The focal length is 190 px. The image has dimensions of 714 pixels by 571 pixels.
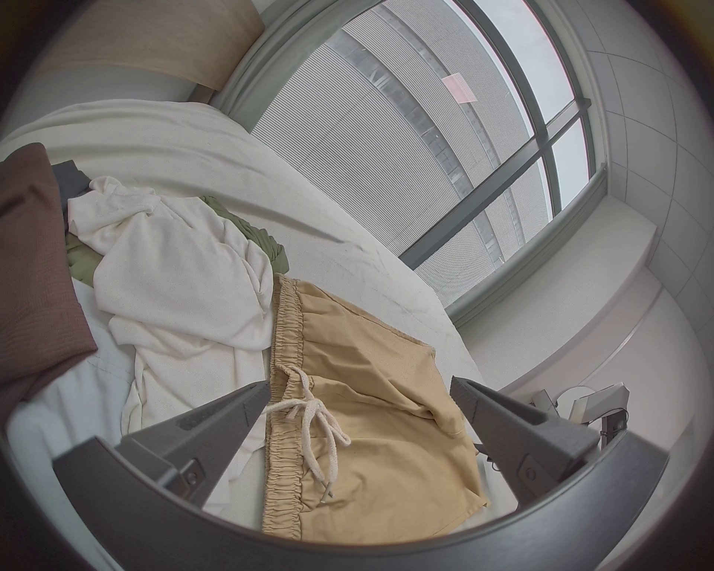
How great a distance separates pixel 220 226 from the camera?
0.660ft

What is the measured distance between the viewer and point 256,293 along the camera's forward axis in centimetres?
18.2

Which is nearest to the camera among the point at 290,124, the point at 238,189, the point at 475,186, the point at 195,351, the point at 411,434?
the point at 195,351

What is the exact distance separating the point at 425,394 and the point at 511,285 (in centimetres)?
202.7

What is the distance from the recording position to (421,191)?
3.902 ft

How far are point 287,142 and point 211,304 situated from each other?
109.4 cm

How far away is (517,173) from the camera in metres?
1.02

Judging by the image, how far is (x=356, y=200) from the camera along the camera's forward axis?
3.781 feet

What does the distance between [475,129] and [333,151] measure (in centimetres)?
97.2

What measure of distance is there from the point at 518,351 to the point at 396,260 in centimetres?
154.5

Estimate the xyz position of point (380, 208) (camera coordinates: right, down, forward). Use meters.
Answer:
(0.158, -0.510, 1.220)

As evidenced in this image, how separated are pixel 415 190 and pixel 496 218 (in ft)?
2.46

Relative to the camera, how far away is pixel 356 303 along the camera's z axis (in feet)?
1.33

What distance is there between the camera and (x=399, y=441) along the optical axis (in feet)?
0.69

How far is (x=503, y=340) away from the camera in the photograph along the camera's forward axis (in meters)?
1.58

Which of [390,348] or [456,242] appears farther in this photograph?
[456,242]

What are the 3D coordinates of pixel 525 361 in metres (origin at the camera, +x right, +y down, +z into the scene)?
(1.583, 0.711, 1.363)

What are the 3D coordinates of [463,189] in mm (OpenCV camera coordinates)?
(786, -712, 1219)

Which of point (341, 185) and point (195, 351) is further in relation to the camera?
point (341, 185)

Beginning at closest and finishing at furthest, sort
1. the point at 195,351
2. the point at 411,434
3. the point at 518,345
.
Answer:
the point at 195,351 < the point at 411,434 < the point at 518,345

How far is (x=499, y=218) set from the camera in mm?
1302

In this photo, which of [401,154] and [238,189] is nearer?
[238,189]

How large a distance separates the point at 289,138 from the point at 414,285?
3.485 feet
